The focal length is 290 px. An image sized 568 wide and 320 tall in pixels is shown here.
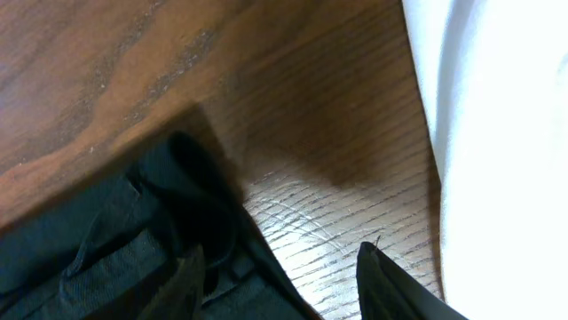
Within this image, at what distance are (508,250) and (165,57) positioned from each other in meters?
0.156

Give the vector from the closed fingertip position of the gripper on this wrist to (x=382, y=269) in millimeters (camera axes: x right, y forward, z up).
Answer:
(26, -21, 6)

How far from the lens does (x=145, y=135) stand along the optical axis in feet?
0.423

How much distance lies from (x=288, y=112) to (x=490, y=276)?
0.103 meters

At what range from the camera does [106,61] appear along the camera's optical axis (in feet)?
0.409

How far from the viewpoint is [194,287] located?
0.084 m

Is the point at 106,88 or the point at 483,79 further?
the point at 106,88

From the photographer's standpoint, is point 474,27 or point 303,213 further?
point 303,213

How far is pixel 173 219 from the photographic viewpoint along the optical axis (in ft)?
0.416

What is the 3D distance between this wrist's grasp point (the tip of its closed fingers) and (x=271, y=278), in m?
0.041

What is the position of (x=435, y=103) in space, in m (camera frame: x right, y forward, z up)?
(0.057, 0.105, 0.020)

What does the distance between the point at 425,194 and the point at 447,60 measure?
0.166 feet

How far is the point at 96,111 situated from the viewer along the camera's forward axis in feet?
0.427

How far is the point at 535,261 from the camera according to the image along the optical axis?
108 millimetres

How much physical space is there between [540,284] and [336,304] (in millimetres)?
79

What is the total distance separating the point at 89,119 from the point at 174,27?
0.194 ft

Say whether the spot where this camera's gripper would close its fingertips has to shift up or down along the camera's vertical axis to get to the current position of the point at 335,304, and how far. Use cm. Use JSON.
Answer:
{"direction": "down", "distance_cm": 3.1}

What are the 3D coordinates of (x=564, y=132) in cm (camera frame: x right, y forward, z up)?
(9.7, 9.7, 0.9)

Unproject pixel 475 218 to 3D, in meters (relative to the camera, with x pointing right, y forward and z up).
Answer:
(0.074, 0.109, -0.023)

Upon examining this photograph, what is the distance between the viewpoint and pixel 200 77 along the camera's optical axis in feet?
0.392

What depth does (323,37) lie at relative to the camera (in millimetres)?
109

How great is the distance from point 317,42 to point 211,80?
4.5 cm

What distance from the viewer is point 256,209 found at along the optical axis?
0.416 feet

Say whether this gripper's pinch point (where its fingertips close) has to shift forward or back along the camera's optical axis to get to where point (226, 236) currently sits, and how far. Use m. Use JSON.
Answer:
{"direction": "forward", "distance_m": 0.030}

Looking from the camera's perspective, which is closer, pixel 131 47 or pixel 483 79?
pixel 483 79
